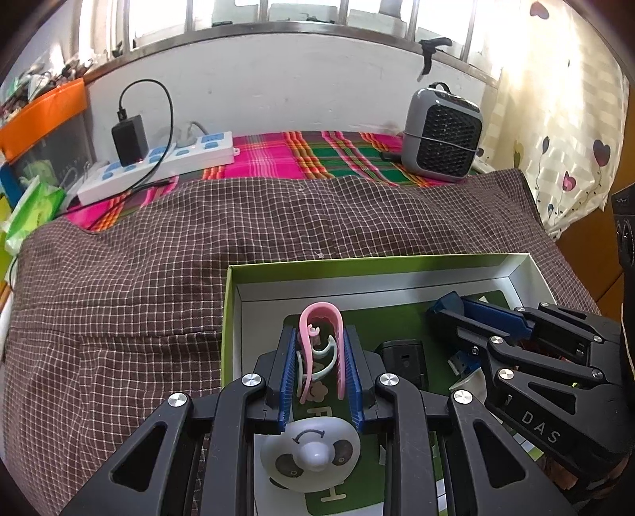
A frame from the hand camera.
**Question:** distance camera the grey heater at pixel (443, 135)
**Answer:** 10.1 inches

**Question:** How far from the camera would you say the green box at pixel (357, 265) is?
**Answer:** 5.3 inches

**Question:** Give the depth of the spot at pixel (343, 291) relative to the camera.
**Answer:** 5.9 inches

